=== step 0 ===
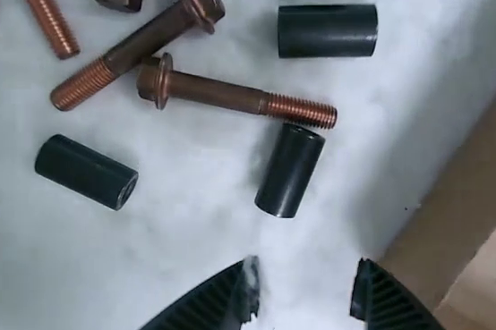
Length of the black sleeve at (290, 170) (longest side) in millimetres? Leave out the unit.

35

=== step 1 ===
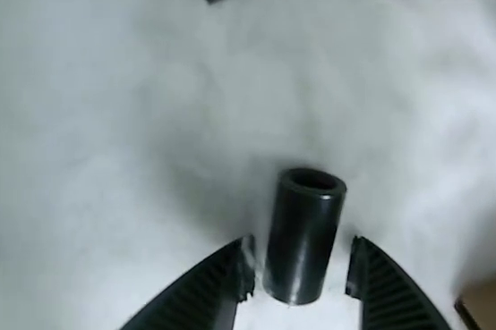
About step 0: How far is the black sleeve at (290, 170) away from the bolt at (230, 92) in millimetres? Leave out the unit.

36

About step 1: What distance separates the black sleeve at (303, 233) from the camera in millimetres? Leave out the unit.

123

